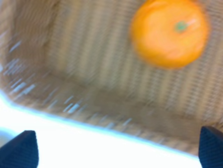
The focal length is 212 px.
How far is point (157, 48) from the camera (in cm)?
21.7
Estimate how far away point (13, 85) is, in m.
0.187
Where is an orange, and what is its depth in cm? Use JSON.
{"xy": [168, 33], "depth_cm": 20.7}
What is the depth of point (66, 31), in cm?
24.7
